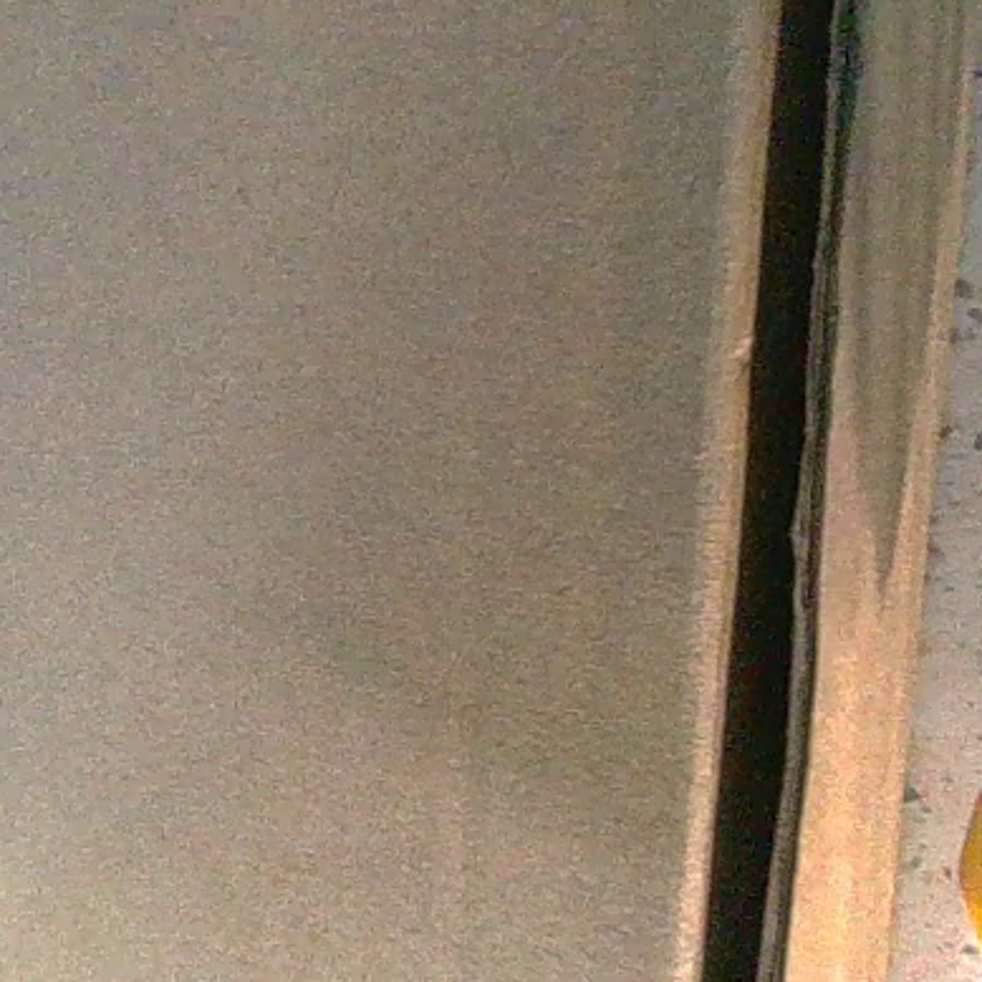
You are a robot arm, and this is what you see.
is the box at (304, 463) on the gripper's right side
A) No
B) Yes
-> A
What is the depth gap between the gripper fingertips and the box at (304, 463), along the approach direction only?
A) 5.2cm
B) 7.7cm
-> A
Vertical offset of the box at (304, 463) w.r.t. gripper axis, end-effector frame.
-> 1.4cm up.
